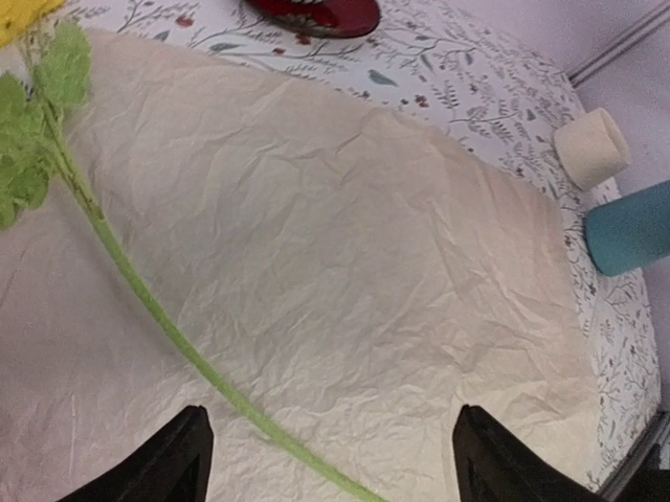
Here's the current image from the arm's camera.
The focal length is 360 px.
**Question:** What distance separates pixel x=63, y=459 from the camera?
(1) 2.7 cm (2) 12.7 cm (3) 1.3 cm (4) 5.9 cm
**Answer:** (2) 12.7 cm

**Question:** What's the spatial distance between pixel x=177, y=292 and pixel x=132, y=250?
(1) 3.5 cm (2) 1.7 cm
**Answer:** (1) 3.5 cm

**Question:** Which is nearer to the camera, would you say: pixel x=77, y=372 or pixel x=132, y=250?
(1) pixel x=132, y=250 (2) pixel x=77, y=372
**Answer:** (2) pixel x=77, y=372

